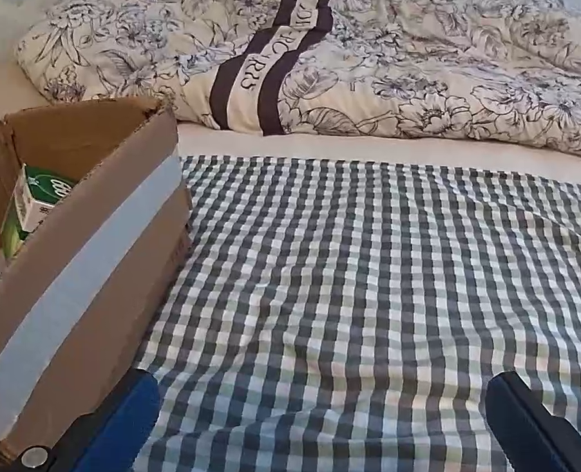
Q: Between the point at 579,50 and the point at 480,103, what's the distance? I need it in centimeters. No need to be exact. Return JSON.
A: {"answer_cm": 35}
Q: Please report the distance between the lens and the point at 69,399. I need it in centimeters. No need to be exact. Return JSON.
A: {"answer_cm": 17}
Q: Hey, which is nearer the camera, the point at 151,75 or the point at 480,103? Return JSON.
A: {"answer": "point at 480,103"}
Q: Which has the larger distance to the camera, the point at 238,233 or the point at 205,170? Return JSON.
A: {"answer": "point at 205,170"}
